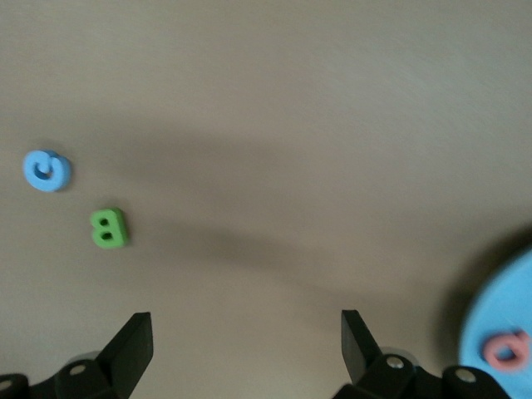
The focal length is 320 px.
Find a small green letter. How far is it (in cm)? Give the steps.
Position in the image: (110, 234)
Edge pixels: (106, 209), (111, 247)
Apparent size = √((111 − 106)² + (247 − 209)²) = 38 px
Real size ≈ 3.1 cm
Distance from the camera = focal length × real size ÷ apparent size = 320 × 3.1 ÷ 38 = 26.1 cm
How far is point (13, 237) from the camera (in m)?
0.270
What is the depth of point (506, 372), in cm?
25.8
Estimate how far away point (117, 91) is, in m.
0.234
